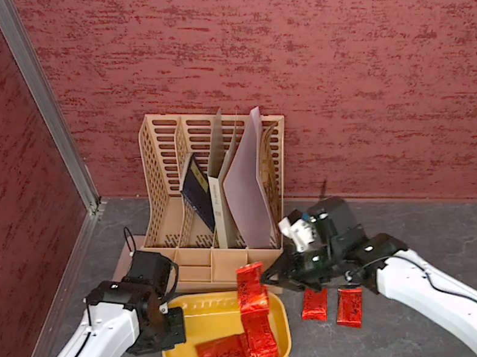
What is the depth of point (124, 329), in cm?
56.1
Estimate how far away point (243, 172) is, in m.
0.958
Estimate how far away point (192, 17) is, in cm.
88.0
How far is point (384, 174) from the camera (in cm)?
120.0
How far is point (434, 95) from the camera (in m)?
1.016
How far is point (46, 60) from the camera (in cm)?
95.6
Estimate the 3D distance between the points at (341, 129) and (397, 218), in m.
0.294
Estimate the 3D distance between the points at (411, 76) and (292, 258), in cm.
53.2
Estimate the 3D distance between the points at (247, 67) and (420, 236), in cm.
60.8
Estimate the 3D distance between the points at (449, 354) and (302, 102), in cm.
65.7
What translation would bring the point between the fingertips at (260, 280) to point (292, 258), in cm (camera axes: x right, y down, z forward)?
5.8, -4.4, -7.6
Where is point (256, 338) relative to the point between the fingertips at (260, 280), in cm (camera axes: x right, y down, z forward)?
-1.3, 12.3, 6.7
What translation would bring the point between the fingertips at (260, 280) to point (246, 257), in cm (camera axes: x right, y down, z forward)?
-4.2, -3.7, 17.2
